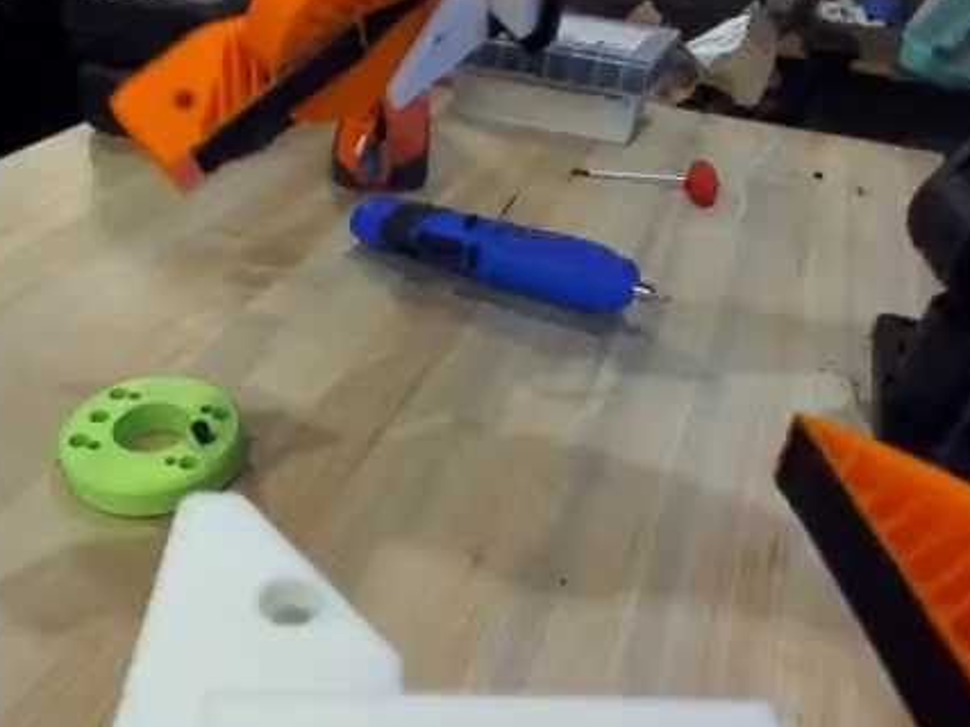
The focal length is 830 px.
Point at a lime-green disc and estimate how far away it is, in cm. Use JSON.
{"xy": [148, 448], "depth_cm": 42.1}
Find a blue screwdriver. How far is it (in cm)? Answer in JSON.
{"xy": [548, 266], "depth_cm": 53.2}
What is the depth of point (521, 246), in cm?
54.0
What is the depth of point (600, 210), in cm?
68.5
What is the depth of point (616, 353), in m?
0.52
